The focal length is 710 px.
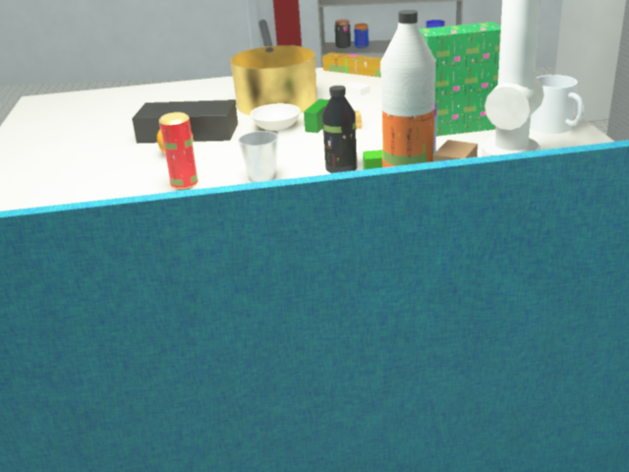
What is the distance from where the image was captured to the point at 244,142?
1.341m

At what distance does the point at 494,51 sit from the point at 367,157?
0.359 metres

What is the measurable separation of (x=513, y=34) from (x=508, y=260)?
0.417 metres

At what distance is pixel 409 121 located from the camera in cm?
115.9

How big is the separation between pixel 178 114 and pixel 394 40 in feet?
1.370

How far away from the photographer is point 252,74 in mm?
1603

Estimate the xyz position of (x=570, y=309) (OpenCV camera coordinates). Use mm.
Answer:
(397, 114, 1102)

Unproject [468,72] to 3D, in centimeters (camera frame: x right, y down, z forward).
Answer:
(30.8, -32.8, 142.7)

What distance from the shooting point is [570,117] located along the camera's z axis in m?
1.452

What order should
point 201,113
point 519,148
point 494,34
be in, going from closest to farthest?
1. point 519,148
2. point 494,34
3. point 201,113

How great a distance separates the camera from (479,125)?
4.875 ft

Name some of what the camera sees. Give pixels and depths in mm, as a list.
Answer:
- box [201,117]: 1510 mm
- block [314,116]: 1523 mm
- cup [259,155]: 1300 mm
- pot [274,81]: 1601 mm

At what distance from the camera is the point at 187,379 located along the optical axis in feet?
3.494

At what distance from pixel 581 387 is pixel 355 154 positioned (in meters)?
0.571

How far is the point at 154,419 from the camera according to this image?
1.093m

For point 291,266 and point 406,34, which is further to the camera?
point 406,34

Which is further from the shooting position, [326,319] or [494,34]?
[494,34]

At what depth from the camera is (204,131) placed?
152.5cm
